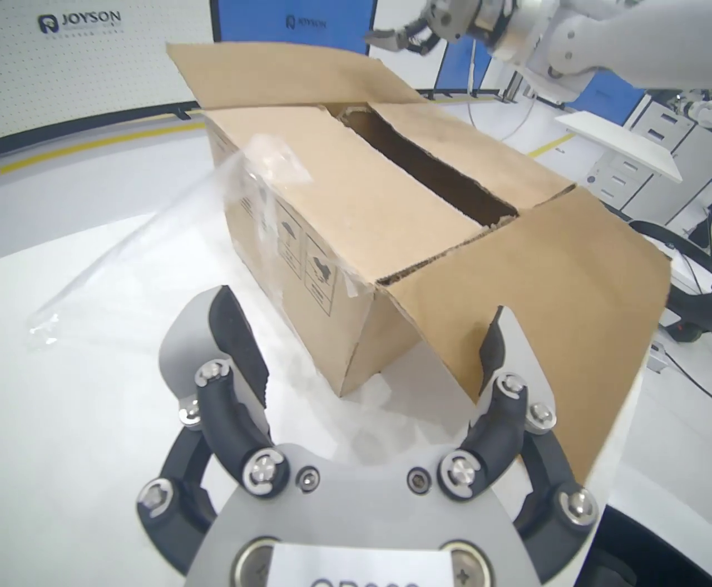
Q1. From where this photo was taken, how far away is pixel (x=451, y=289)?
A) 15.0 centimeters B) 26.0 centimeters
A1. A)

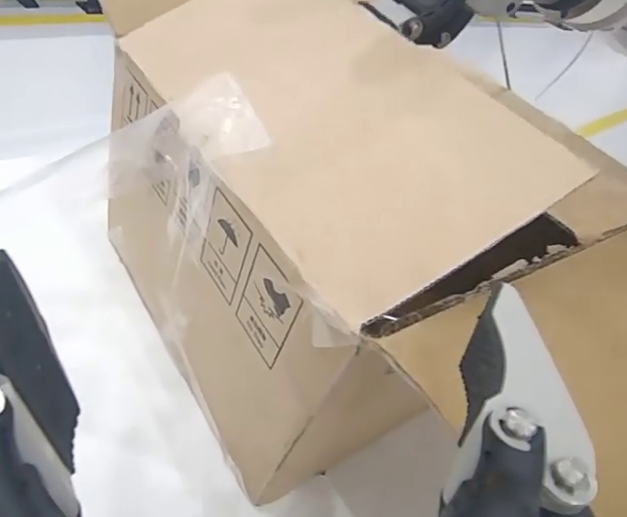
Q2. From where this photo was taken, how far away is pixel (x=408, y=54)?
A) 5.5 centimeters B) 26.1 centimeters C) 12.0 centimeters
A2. B)

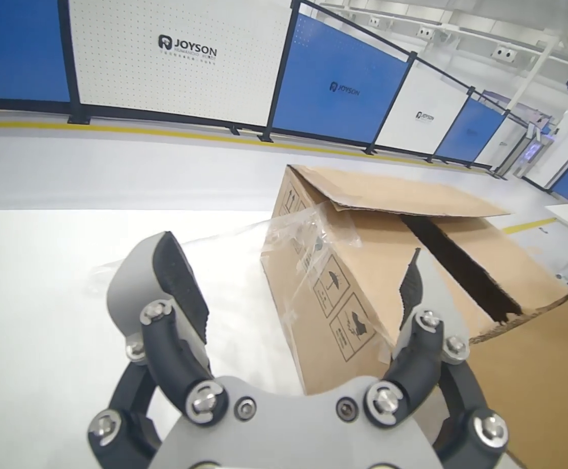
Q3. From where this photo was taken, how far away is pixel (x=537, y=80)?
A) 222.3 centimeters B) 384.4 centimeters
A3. B)

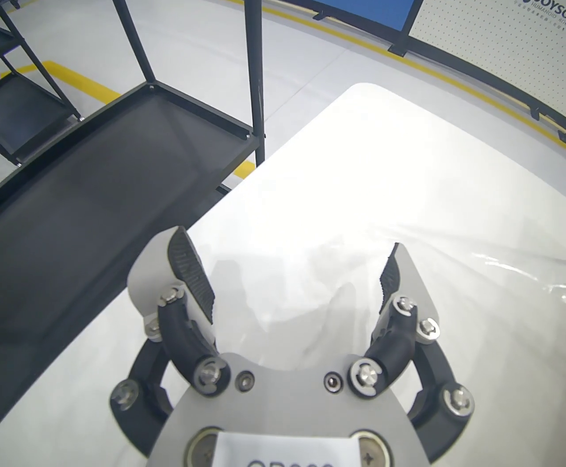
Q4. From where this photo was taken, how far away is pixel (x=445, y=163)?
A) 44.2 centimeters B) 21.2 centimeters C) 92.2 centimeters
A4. B)

